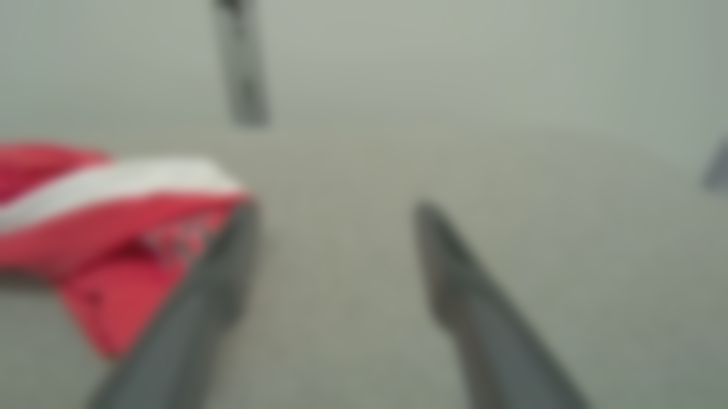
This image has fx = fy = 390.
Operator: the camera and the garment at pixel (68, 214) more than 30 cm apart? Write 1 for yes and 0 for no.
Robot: 0
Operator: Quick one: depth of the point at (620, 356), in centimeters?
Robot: 22.3 cm
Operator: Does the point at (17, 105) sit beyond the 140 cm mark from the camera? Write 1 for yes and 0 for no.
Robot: 0
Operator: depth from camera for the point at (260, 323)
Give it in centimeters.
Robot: 22.4 cm
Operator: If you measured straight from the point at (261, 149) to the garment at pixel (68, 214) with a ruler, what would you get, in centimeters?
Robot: 20.8 cm
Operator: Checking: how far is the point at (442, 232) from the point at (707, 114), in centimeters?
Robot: 95.5 cm
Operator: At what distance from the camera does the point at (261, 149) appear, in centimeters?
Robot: 39.8 cm
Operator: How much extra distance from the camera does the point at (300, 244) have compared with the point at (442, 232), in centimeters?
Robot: 17.9 cm
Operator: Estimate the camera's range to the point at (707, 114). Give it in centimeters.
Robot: 78.7 cm
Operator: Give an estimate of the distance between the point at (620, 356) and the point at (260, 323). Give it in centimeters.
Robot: 19.4 cm
